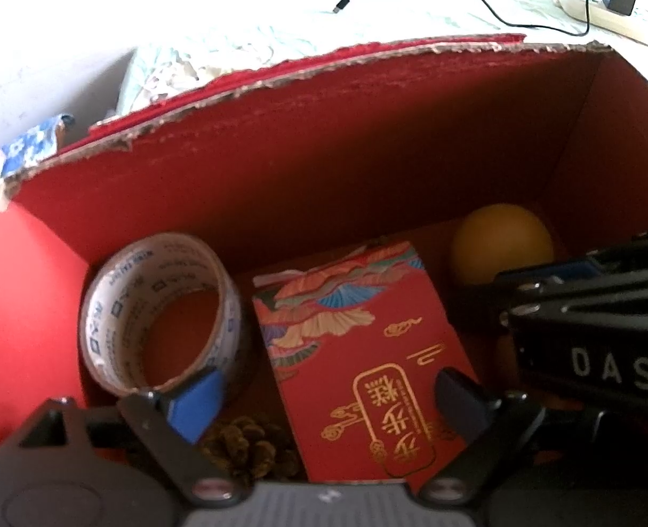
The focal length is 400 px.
distance camera to the point at column 198, row 128: 0.142 meters.
distance camera to the point at column 239, row 247: 0.219 meters.
distance camera to the point at column 31, row 437: 0.064 meters.
distance camera to the point at column 280, row 466: 0.154 meters.
distance camera to the point at column 14, row 178: 0.128 meters.
distance camera to the point at column 339, row 453: 0.147 meters.
distance from camera to the point at column 127, row 82: 0.386 meters.
